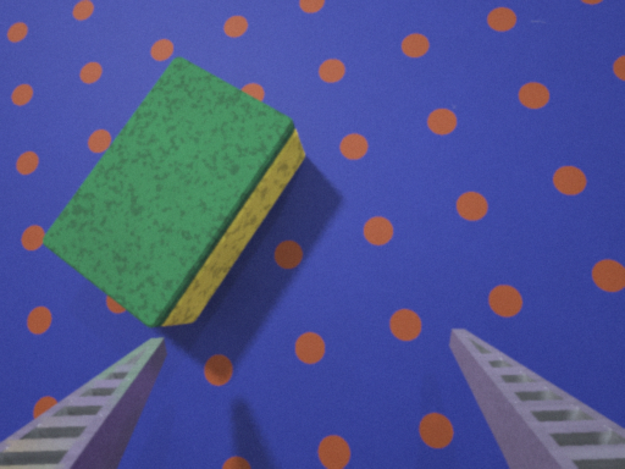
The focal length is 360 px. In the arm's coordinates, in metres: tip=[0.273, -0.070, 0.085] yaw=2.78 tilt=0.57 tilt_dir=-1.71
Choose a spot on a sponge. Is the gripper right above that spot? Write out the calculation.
Sponge: pixel (177, 196)
Spot straight below the gripper: (318, 334)
Error right in the image ≈ -0.045 m
Error up in the image ≈ 0.052 m
Image right, in the arm's axes = (cos(yaw), sin(yaw)) = (cos(2.78), sin(2.78)) = (-0.935, 0.354)
Image up, in the arm's axes = (-sin(yaw), cos(yaw)) = (-0.354, -0.935)
Move = error right × image right + error up × image up = -0.045 × (-0.935, 0.354) + 0.052 × (-0.354, -0.935) = (0.024, -0.065) m
Goal = tip + move = (0.273, -0.070) + (0.024, -0.065) = (0.297, -0.135) m
Length of the move = √(0.024² + (-0.065)²) = 0.069 m
Lined up (within 0.02 m)? 0.069 ≥ 0.02, so no
